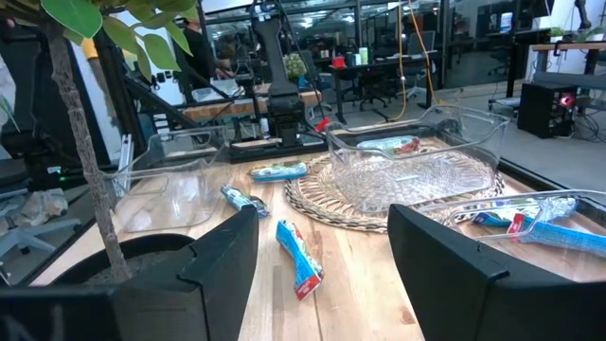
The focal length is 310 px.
Need the vertical delta between the gripper's pointing axis and the silvery-blue bar in tool coordinates. (in centimetres)

15.7 down

how far till the fingertips are even with the silvery-blue bar
(in centimetres) Just the number.

18.9

With respect to the gripper, is the silvery-blue bar located on the left or on the right?

left

